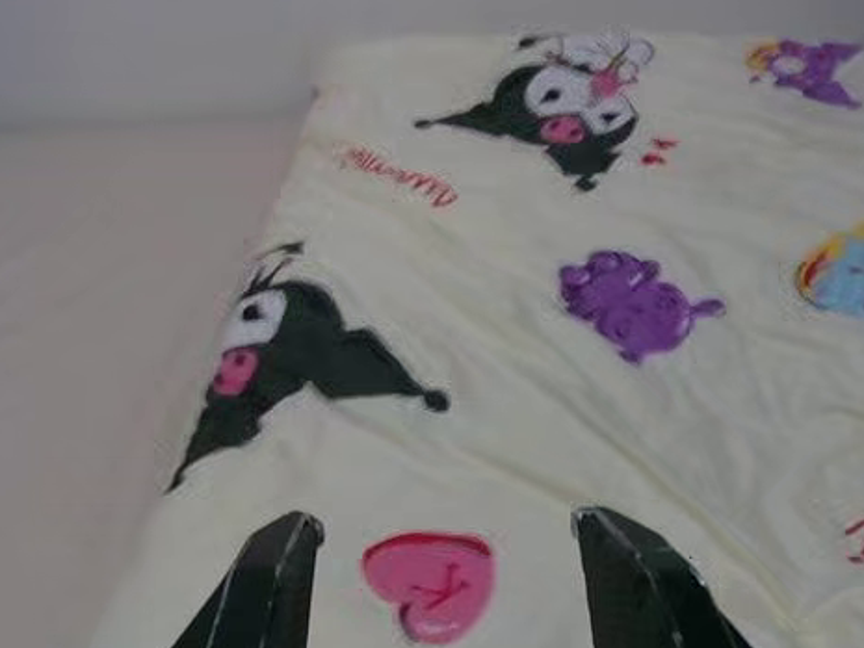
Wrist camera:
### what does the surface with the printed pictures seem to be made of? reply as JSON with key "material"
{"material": "fabric"}

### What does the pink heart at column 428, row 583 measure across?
6.2 cm.

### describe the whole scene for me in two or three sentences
A cream-coloured sheet printed with cartoon designs is spread out, with a plain pale area along the left side. The prints include black-and-white characters with pink noses, a purple figure, a pink heart and some red lettering. Two dark gripper fingers reach in from the bottom edge.

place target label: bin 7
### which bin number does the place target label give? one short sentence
The label gives bin 7.

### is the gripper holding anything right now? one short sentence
No, the gripper is open with nothing held between its fingers.

